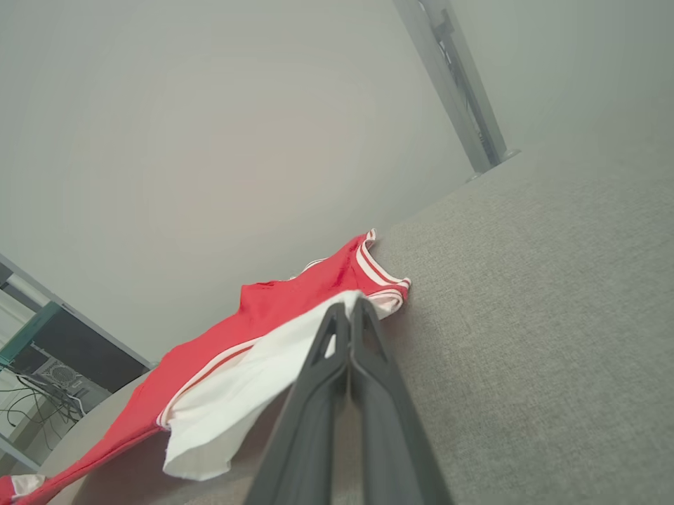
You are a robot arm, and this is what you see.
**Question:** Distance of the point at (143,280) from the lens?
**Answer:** about 73.0 cm

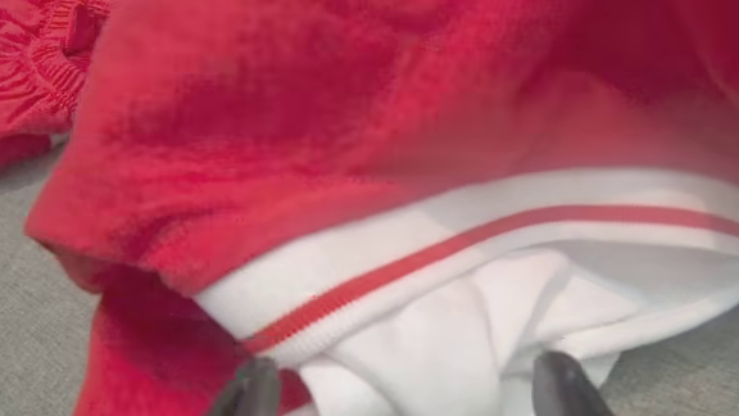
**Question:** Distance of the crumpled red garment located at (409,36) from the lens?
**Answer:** about 11.3 cm

